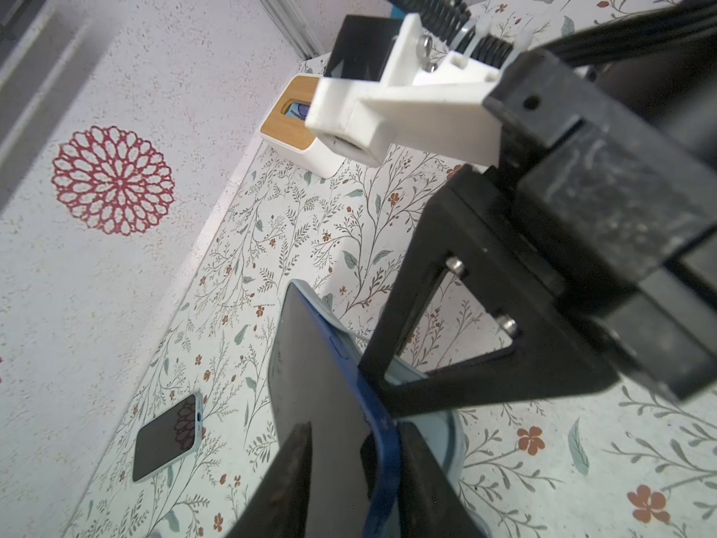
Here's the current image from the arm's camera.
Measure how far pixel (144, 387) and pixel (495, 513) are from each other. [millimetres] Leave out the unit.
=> 578
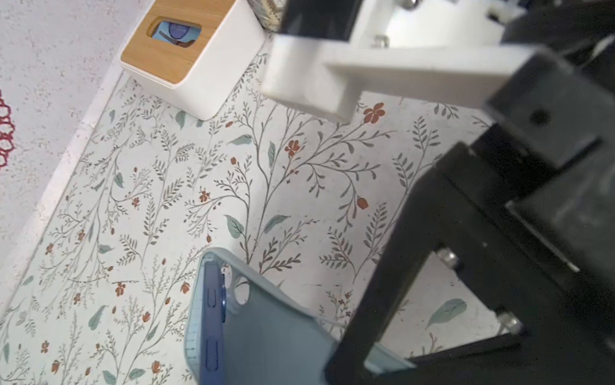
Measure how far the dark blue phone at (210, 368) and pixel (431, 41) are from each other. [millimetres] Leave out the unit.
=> 117
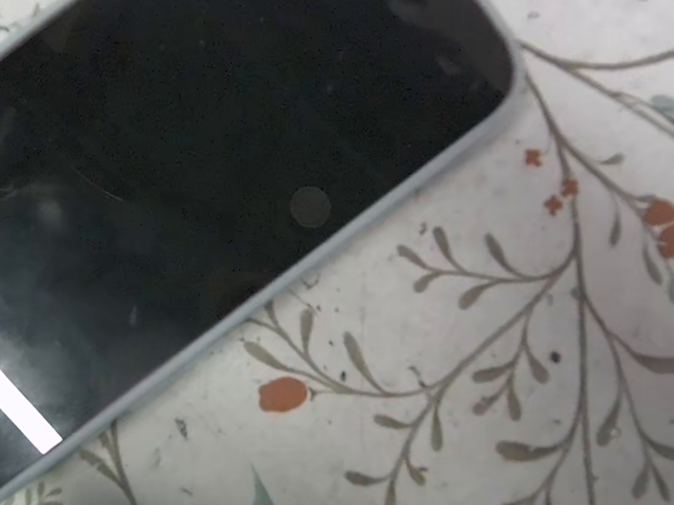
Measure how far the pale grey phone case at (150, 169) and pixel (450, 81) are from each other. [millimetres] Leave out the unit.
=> 64
